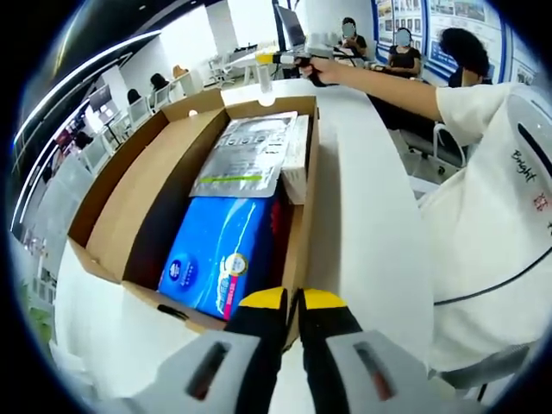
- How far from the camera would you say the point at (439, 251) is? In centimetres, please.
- around 16.7 centimetres
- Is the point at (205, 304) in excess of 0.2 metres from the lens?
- no
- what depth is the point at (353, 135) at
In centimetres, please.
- around 30.9 centimetres
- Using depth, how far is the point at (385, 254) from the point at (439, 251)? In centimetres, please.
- around 8.4 centimetres
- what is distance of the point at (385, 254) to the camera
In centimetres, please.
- around 18.0 centimetres
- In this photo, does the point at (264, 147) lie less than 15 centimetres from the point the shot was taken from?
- no
